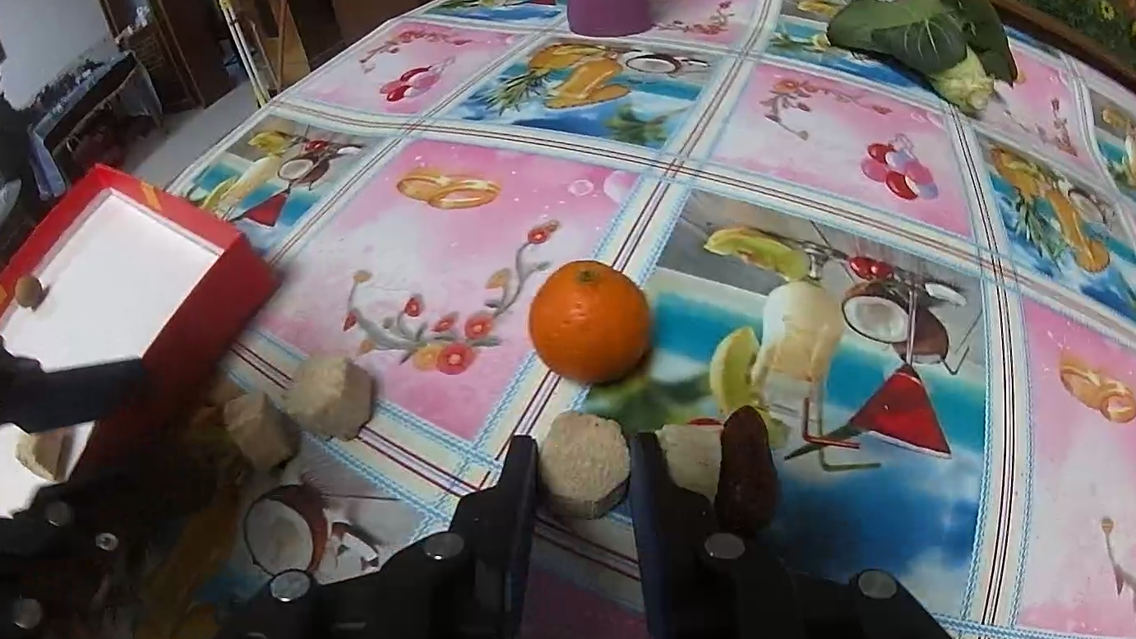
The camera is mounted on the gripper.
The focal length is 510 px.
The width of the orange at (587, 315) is 3 centimeters.
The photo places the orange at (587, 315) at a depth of 13 centimeters.
